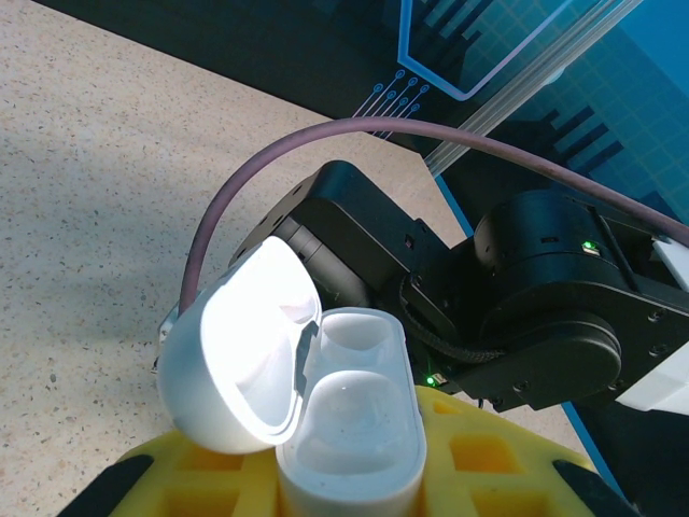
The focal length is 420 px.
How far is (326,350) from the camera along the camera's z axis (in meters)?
0.085

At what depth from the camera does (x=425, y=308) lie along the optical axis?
0.168 meters

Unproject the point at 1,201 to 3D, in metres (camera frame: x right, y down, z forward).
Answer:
(-0.249, -0.041, 0.302)

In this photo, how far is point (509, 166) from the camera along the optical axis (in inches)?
33.80

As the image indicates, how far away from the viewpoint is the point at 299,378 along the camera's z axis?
72 millimetres

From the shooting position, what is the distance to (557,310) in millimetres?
146

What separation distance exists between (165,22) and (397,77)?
37.6cm

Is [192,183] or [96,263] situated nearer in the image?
[96,263]

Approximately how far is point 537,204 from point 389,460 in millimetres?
150

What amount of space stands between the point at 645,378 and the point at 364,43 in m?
0.607

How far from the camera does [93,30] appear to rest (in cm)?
46.3

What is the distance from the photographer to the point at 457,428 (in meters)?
0.071

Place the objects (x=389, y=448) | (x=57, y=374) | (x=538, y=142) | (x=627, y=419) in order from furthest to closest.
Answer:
(x=538, y=142), (x=627, y=419), (x=57, y=374), (x=389, y=448)

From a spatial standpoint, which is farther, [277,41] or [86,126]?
[277,41]

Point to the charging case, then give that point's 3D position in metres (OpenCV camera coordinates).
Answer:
(350, 414), at (0.001, 0.026, 0.069)

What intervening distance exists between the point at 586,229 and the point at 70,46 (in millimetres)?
506

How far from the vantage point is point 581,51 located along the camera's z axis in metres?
0.762

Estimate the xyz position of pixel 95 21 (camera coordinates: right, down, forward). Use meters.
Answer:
(-0.282, -0.268, 0.469)
